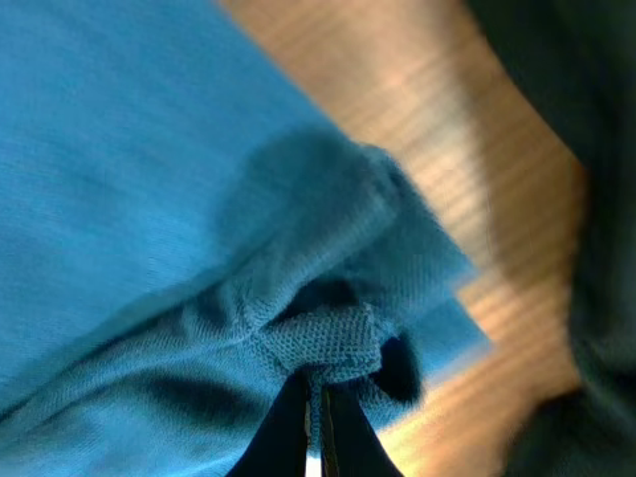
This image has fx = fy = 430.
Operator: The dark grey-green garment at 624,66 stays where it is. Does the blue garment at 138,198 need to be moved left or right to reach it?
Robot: Right.
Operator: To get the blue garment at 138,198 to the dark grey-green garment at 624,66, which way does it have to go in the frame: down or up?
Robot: Up.
